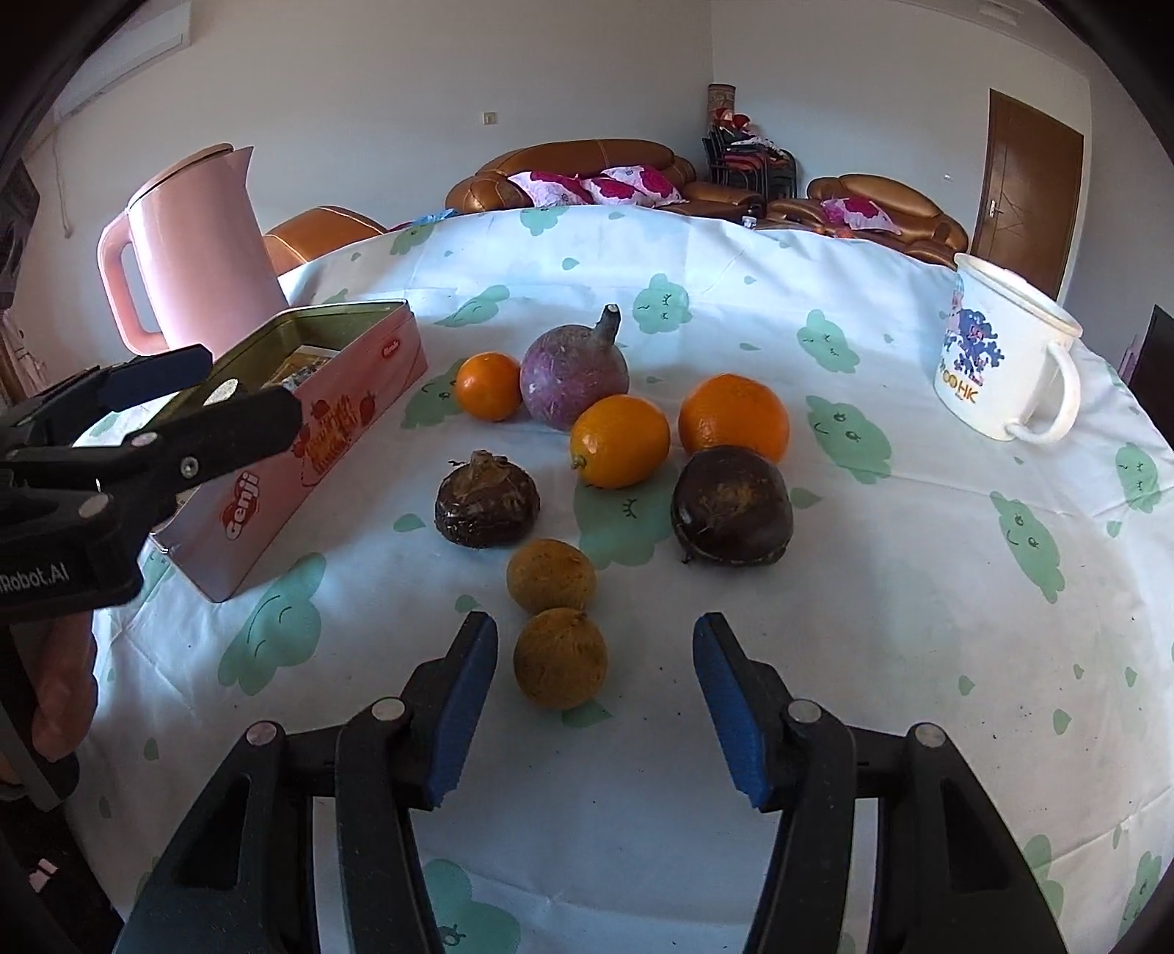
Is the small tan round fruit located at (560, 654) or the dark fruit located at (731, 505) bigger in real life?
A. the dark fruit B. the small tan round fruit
A.

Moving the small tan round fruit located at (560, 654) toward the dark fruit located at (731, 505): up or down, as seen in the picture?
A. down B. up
B.

